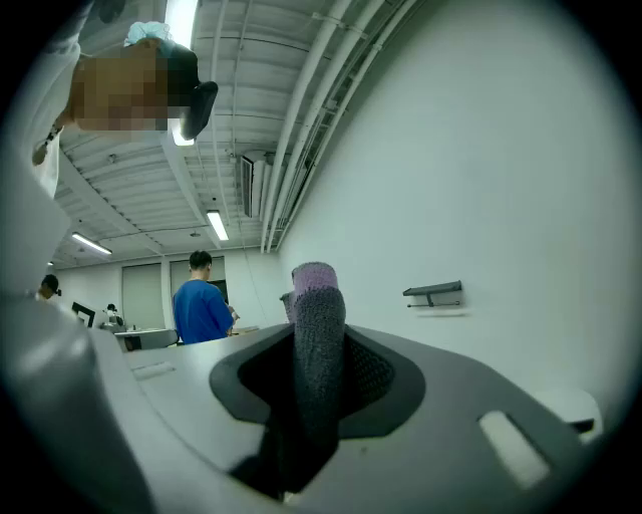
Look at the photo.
[request] How far is the spot at pixel 336,170 from me, looking through this camera?
[reply] 1.4 m
[request] how far away is the spot at pixel 271,228 from the spot at pixel 193,299
[reply] 2.4 m
[request] closer one? the cloth seen at 317,341 / the spot at pixel 300,190
[reply] the cloth seen at 317,341
